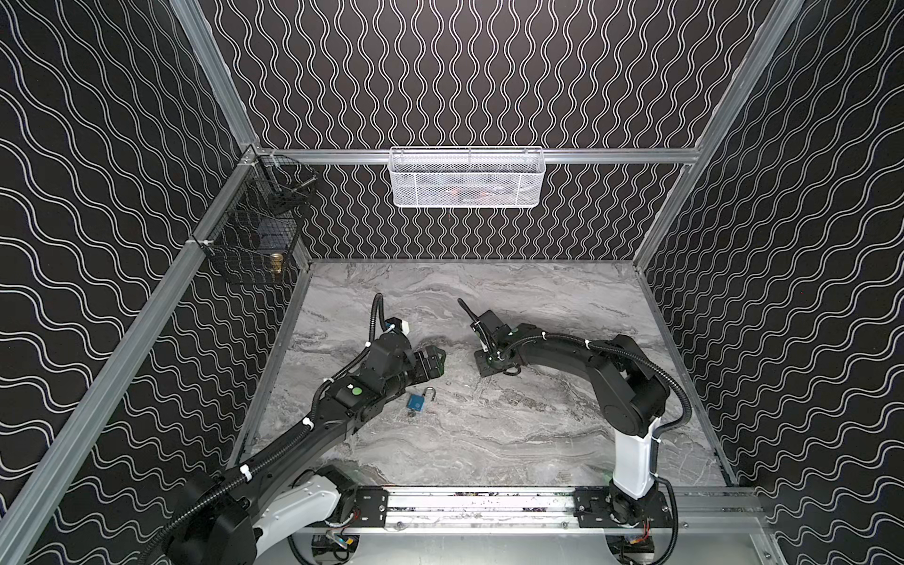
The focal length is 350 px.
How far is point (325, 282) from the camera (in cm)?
116.4
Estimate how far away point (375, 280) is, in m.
1.177
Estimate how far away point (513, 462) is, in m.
0.822
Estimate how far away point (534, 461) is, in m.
0.821
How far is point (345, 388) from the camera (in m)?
0.582
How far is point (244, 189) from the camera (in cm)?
84.8
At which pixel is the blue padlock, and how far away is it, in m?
(415, 402), 0.902 m
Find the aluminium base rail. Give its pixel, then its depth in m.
(381, 510), 0.751 m
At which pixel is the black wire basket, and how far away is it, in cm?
(253, 239), 94.5 cm
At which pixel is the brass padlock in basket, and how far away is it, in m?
(277, 258), 0.826 m
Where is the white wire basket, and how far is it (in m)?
(509, 181), 0.958 m
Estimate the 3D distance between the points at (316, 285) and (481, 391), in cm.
64.7
